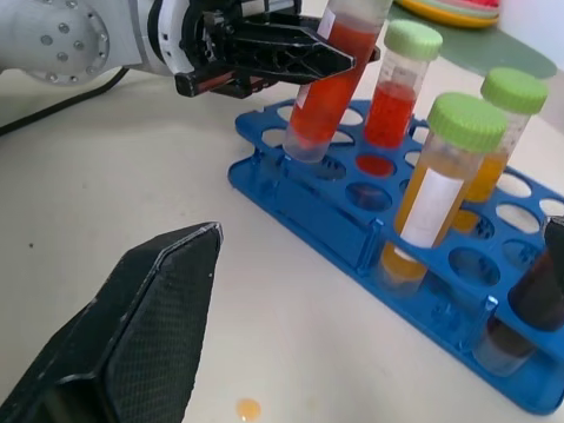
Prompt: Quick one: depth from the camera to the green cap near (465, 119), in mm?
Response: Around 197 mm

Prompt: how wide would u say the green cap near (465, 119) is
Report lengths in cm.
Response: Around 3.2 cm

